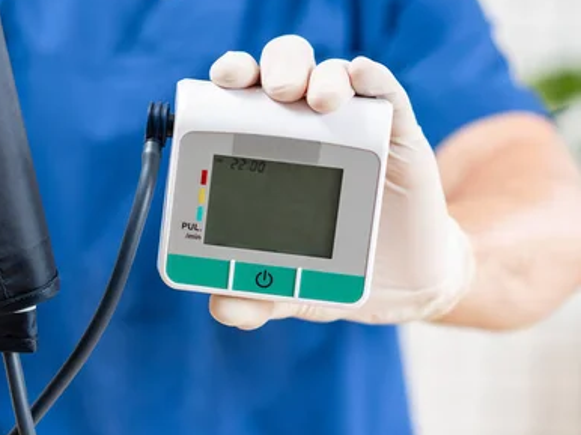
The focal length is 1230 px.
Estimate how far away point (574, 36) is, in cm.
131.1
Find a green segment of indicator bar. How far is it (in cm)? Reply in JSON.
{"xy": [330, 286], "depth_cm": 59.9}
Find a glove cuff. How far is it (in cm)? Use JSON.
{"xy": [453, 279], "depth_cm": 71.9}
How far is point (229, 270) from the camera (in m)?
0.601
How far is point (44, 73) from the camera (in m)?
0.907
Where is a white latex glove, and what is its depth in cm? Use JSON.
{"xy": [407, 208], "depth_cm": 67.6}
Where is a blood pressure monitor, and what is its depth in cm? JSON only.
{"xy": [273, 197], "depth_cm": 60.5}
